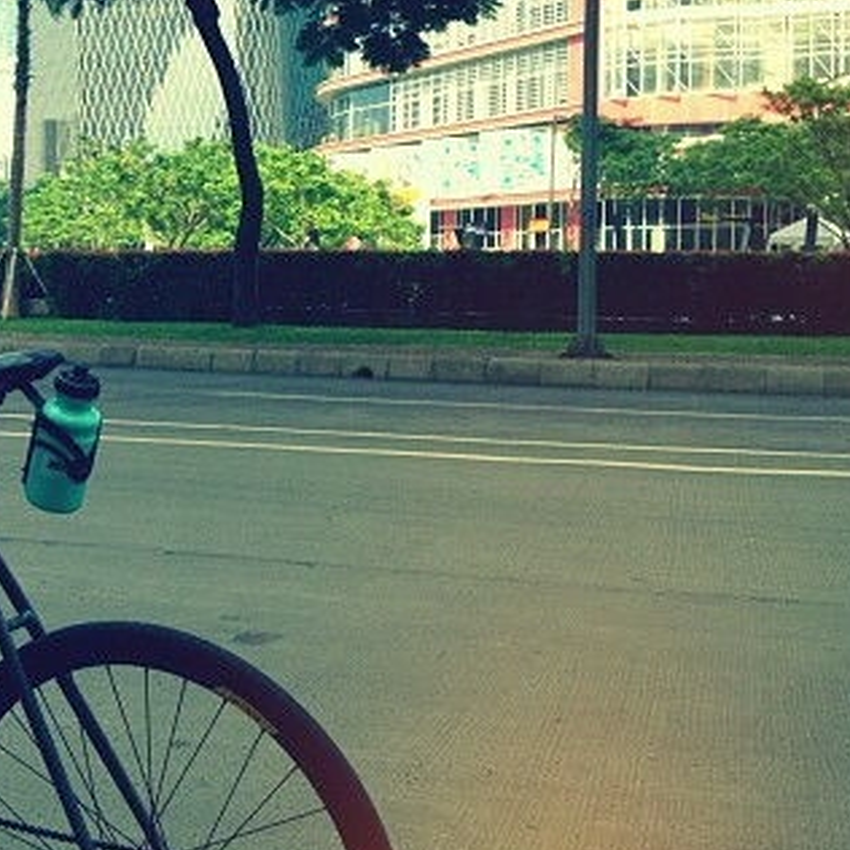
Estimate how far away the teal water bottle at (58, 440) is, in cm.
286.1
